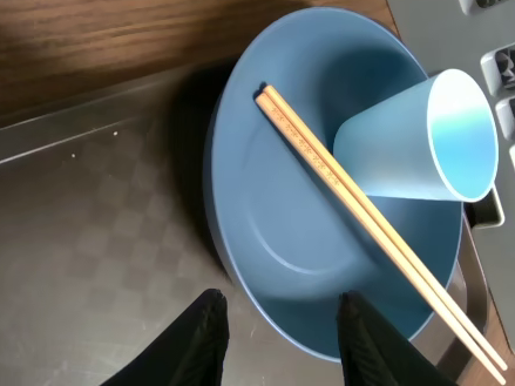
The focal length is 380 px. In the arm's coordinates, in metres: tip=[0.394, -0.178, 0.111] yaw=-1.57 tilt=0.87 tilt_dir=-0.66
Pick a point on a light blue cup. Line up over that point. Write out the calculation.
Light blue cup: pixel (414, 147)
Where the gripper would land: (139, 277)
Offset right in the image ≈ 0.115 m
Offset up in the image ≈ 0.069 m
Image right, in the arm's axes = (cos(yaw), sin(yaw)) = (cos(-1.57), sin(-1.57)) = (0.001, -1.000)
Image up, in the arm's axes = (-sin(yaw), cos(yaw)) = (1.000, 0.001)
Move = offset right · image right + offset up · image up = 0.115 · (0.001, -1.000) + 0.069 · (1.000, 0.001) = (0.069, -0.115) m
Goal = tip + move = (0.394, -0.178) + (0.069, -0.115) = (0.463, -0.293) m
Distance to move = √(0.069² + (-0.115)²) = 0.134 m
Lined up before the move (within 0.02 m)? 0.134 ≥ 0.02, so no
